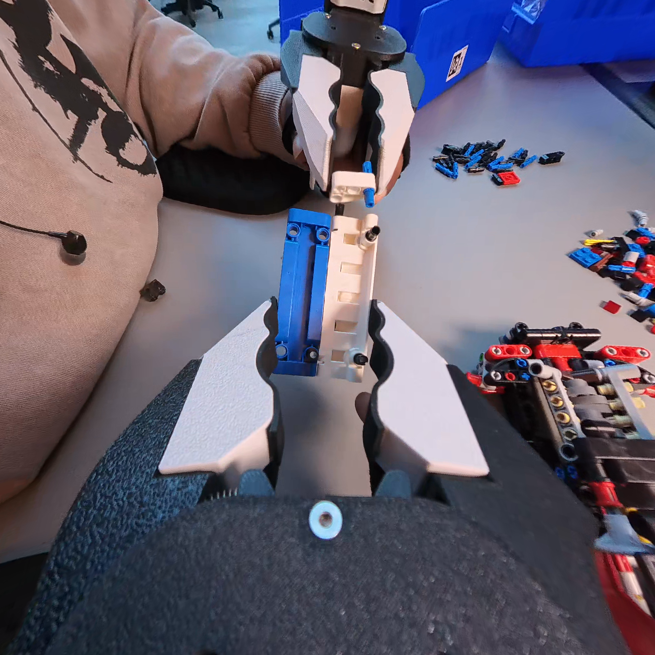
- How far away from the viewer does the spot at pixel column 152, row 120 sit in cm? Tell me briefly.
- 29.2 cm or so.
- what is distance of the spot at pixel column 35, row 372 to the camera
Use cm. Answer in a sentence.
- I'd estimate 16.6 cm.
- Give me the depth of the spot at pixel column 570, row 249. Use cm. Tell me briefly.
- 23.6 cm, roughly.
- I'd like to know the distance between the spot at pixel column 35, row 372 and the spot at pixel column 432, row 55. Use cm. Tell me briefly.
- roughly 49.0 cm
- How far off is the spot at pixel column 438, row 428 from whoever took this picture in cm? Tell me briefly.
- Roughly 7.0 cm.
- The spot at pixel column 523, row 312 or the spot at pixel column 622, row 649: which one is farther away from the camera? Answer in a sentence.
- The spot at pixel column 523, row 312 is further away.
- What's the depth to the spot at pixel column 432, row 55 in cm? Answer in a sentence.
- I'd estimate 32.8 cm.
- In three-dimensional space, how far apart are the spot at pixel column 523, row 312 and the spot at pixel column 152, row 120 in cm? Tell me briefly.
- 40.2 cm or so.
